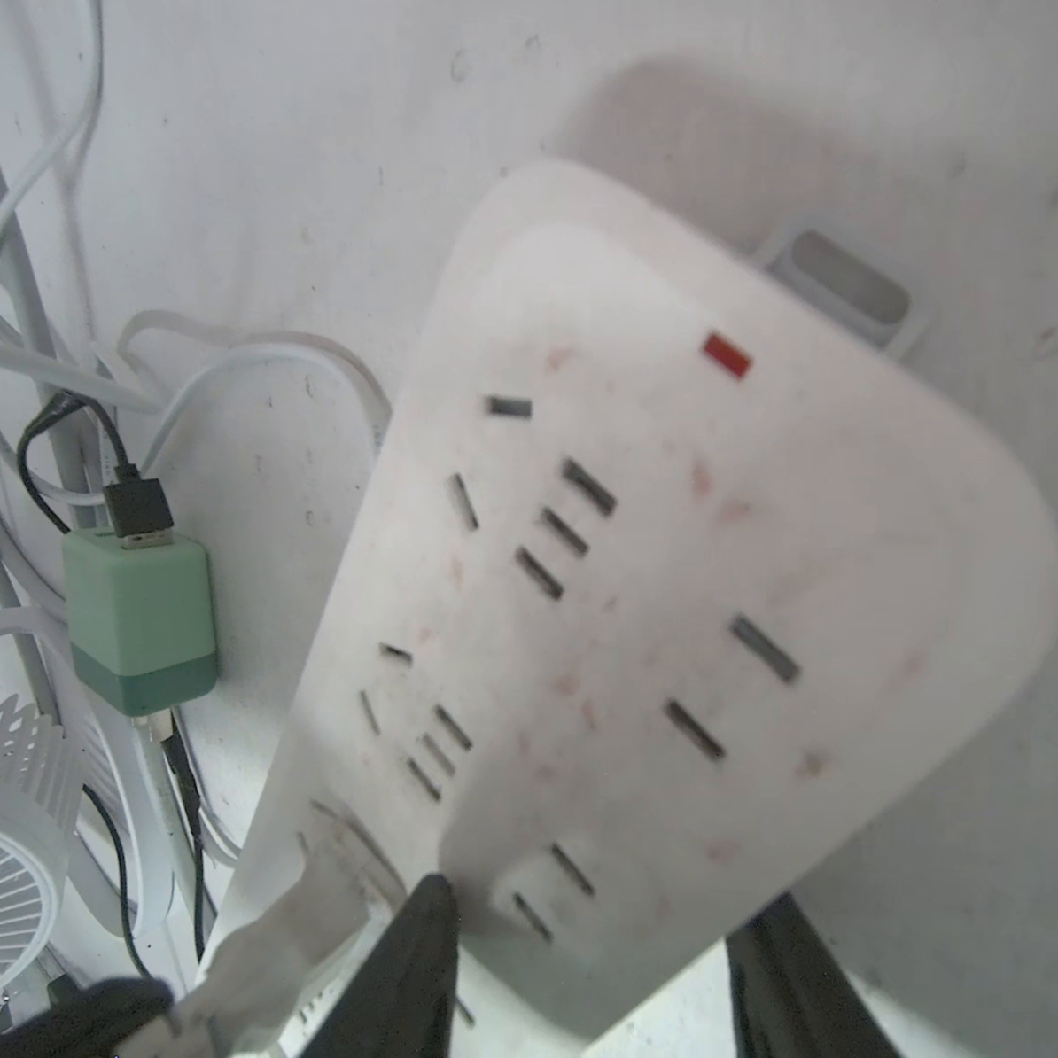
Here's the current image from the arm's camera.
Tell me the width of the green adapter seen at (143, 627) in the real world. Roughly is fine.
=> about 4 cm
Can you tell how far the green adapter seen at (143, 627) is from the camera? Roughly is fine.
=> about 16 cm
